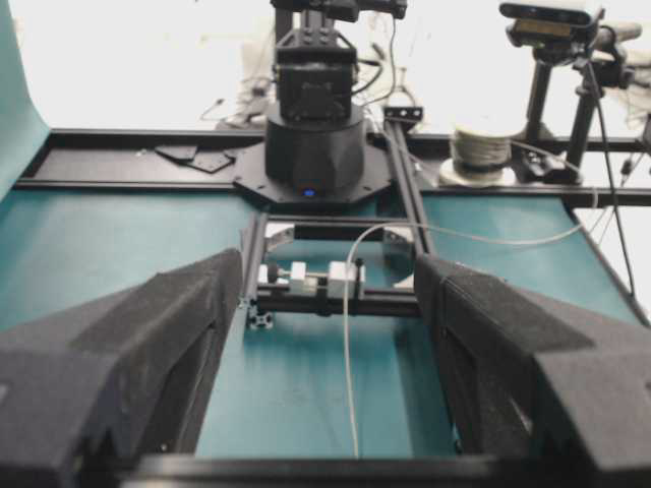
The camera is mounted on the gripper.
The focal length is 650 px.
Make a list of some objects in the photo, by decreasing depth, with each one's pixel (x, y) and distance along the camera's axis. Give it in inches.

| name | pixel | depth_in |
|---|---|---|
| black metal bracket | [409, 117] | 37.2 |
| white cable spool | [481, 151] | 32.4 |

